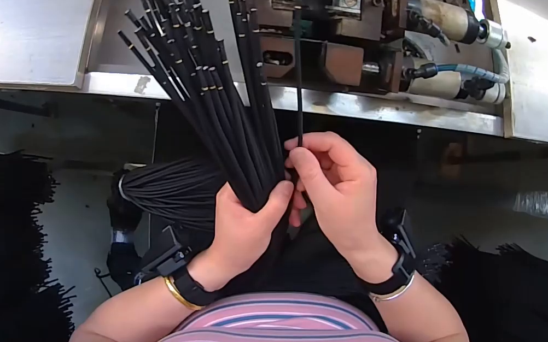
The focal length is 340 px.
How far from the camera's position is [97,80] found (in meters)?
0.32

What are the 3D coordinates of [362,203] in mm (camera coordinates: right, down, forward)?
(79, 29, 291)

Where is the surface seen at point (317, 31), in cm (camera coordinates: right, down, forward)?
(5.0, -15.2, 34.3)

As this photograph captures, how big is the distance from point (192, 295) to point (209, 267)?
0.04 metres

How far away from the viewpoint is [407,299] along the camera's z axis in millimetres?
331

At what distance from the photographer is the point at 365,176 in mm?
288

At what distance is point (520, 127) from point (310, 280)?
1.180ft

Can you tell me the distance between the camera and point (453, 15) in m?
0.27

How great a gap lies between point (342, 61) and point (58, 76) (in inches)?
11.37

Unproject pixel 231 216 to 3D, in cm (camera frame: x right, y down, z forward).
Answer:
(-4.0, 4.3, 31.7)

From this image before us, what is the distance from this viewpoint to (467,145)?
0.93 metres

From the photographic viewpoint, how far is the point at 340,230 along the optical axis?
0.30 metres

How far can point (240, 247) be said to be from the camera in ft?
1.04

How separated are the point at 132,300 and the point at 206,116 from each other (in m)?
0.25

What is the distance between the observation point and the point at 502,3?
1.134 ft

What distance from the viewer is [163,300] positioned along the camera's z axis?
0.35 m
